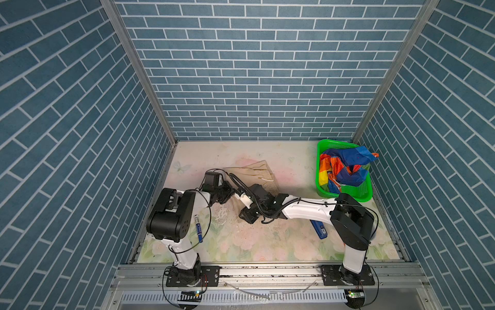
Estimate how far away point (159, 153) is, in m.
1.12
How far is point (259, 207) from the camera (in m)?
0.67
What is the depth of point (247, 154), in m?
1.17
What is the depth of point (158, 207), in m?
0.51
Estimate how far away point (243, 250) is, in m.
0.82
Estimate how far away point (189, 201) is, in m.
0.52
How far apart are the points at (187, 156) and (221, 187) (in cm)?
39.9
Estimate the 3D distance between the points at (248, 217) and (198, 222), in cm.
27.2
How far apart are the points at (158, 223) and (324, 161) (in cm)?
82.8
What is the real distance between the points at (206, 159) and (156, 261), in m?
0.57
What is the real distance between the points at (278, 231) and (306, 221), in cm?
14.7
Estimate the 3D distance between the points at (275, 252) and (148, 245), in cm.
55.6
